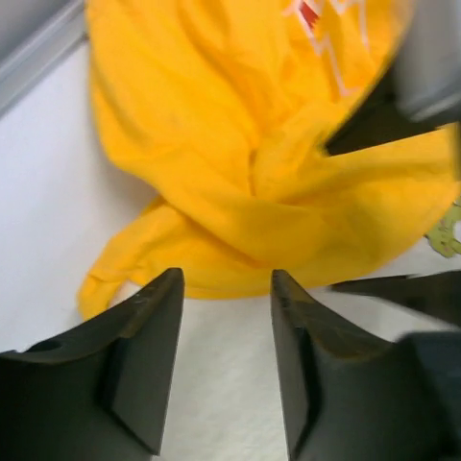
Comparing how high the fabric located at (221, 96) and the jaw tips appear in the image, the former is higher.
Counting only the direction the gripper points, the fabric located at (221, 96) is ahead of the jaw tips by 273 mm.
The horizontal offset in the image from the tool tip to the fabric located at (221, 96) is 13 mm left.
